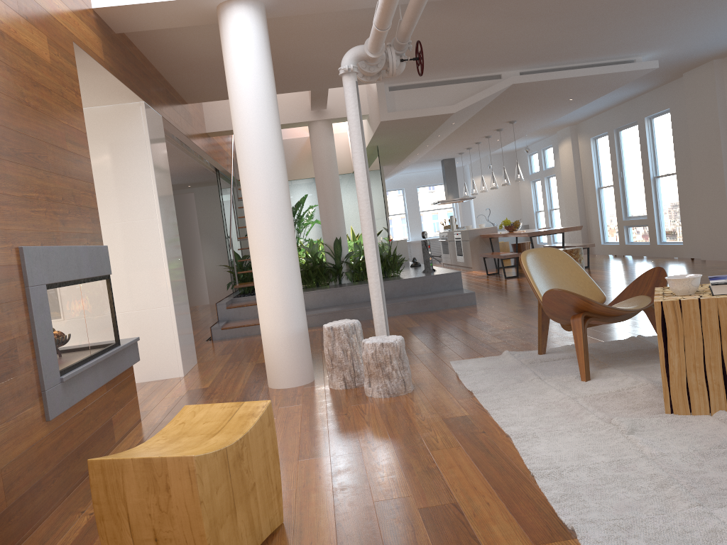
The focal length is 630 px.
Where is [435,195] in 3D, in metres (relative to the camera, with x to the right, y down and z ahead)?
(2.01, -2.15, 17.57)

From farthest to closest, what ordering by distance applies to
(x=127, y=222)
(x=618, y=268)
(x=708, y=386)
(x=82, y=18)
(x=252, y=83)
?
(x=618, y=268)
(x=127, y=222)
(x=252, y=83)
(x=82, y=18)
(x=708, y=386)

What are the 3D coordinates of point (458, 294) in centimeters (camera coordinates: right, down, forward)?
(111, 25, 740)

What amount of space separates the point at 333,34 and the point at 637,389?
3802 mm

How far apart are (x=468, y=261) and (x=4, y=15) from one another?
10878 millimetres

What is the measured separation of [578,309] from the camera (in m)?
3.61

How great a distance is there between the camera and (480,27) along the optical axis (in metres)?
5.70

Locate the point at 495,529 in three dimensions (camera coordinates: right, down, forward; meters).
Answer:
(0.41, 0.80, 1.97)

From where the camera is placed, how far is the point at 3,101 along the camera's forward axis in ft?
8.61

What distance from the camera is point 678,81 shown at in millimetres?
9408

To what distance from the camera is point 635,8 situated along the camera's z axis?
18.8 ft

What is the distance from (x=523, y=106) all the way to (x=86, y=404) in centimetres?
758

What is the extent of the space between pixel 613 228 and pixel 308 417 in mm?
10256

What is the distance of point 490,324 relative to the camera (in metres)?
5.87

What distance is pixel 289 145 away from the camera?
41.3ft

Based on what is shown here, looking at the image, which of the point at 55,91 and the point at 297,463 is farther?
the point at 55,91

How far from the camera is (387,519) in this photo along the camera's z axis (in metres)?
2.14

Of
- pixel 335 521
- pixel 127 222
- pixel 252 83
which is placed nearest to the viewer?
pixel 335 521

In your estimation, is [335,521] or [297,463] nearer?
[335,521]

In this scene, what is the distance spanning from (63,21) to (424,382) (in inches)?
116

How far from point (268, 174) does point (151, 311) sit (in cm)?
176

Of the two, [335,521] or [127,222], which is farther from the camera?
[127,222]

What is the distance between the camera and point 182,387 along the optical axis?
4799 millimetres
